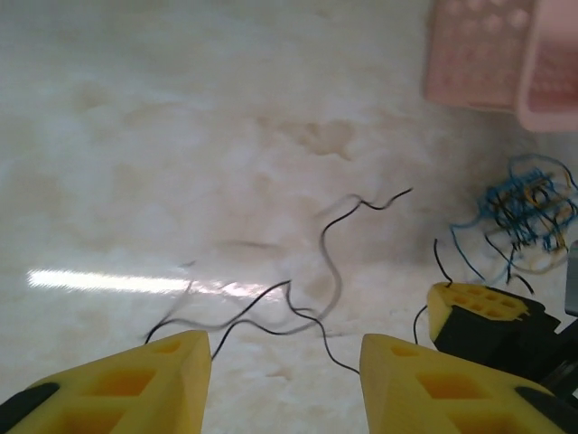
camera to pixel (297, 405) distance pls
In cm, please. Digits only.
31.0
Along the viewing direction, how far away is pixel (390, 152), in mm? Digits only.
271
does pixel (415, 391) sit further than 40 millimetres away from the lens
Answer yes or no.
yes
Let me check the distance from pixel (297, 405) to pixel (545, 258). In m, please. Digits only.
0.335
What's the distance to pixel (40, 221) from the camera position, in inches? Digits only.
7.4
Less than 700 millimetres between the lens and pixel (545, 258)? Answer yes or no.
yes
